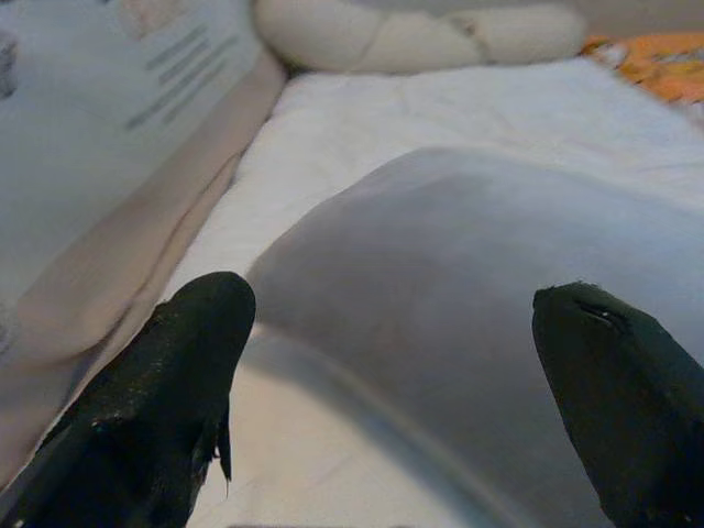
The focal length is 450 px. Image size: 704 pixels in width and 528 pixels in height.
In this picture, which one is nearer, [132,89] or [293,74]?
[132,89]

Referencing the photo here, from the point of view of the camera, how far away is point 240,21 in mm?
822

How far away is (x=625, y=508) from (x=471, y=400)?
13.8 cm

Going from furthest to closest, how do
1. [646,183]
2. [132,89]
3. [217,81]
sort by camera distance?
[217,81]
[646,183]
[132,89]

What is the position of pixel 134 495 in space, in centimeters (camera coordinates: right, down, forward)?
(-3.0, 3.1, 6.1)

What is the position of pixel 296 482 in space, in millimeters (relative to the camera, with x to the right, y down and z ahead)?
(-37, 136, 288)

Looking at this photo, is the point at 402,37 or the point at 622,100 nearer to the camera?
the point at 622,100

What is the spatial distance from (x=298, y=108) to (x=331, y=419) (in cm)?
65.6

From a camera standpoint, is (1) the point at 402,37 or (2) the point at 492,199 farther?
(1) the point at 402,37

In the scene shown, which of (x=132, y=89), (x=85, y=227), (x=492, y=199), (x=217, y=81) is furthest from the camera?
(x=217, y=81)

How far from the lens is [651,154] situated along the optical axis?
63.0 centimetres

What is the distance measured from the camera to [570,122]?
73.4cm

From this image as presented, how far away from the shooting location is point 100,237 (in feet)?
1.365

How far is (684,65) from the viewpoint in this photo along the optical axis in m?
0.893

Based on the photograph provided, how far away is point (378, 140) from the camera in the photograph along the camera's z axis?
713 millimetres

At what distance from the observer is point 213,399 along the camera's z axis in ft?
0.264

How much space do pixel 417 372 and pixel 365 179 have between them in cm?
14.4

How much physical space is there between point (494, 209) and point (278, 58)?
867 mm

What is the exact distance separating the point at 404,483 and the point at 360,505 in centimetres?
3.1

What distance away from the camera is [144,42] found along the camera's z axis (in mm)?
517

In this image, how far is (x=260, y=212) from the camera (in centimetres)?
54.6

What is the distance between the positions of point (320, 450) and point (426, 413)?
0.105 meters

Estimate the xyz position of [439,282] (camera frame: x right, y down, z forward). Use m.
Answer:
(0.042, 0.007, 0.223)
